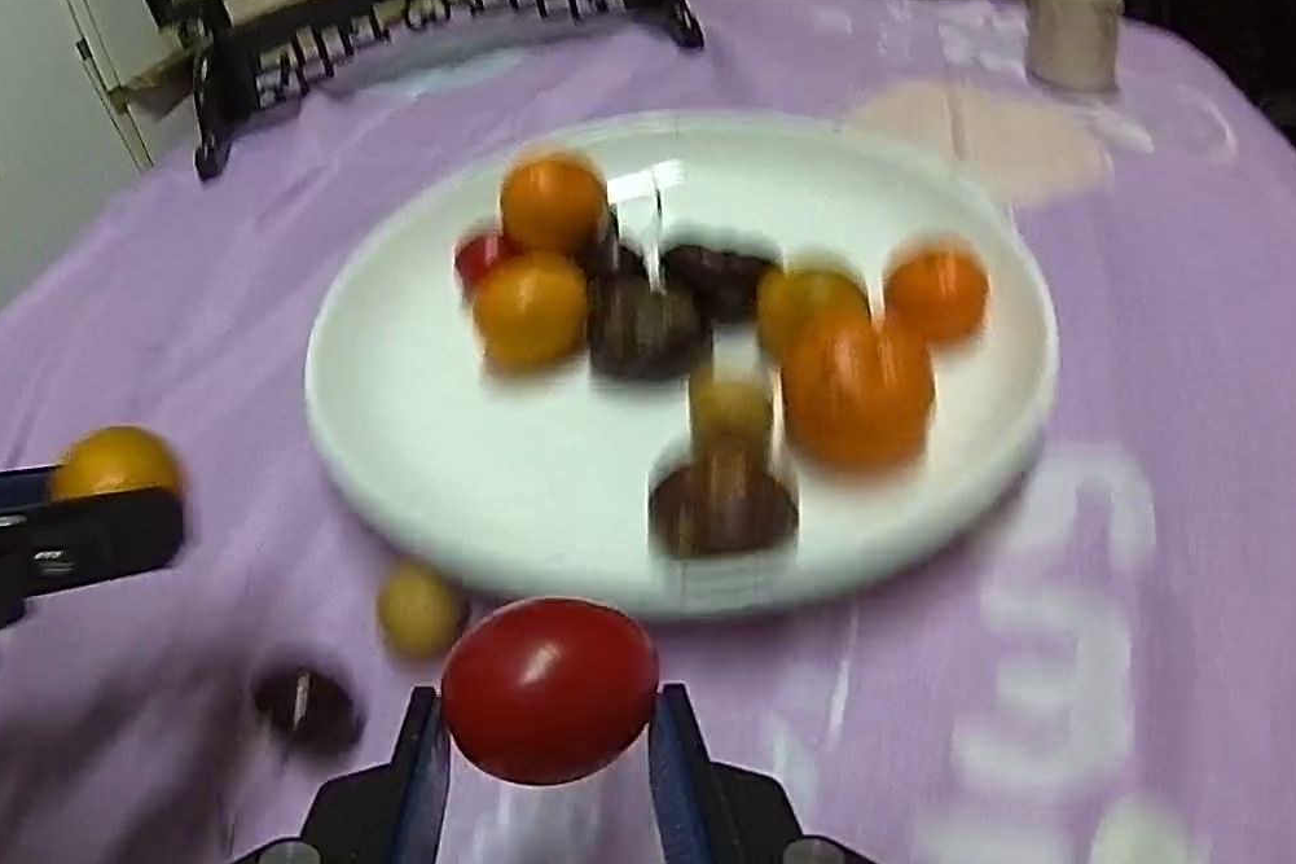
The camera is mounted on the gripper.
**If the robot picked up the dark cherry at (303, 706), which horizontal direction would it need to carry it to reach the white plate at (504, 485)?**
right

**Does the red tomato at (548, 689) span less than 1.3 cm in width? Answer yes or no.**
no

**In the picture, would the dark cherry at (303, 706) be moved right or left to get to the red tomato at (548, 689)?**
right

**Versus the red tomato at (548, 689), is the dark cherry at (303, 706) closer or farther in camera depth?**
farther

